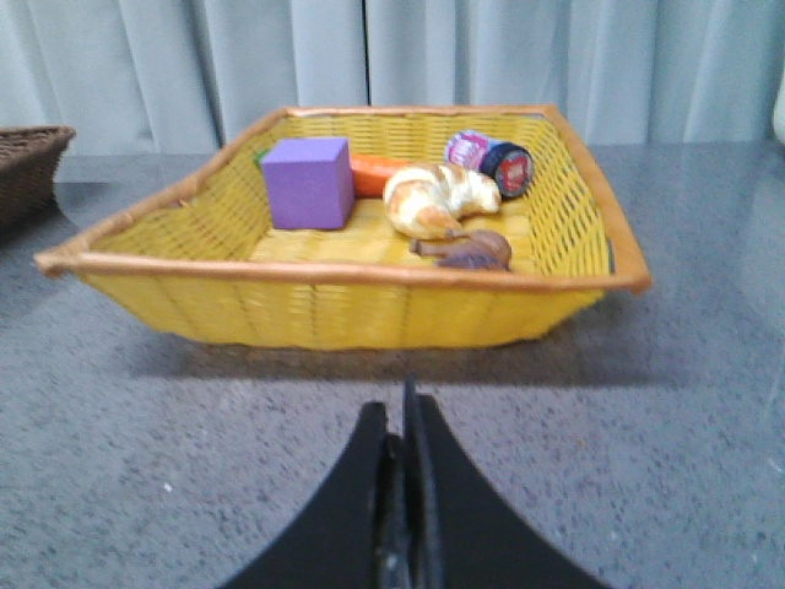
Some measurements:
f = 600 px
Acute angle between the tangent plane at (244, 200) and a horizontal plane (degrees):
51
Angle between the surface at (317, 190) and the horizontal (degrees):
86
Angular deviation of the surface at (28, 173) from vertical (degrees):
24
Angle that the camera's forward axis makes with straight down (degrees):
62
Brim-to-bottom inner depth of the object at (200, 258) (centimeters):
7
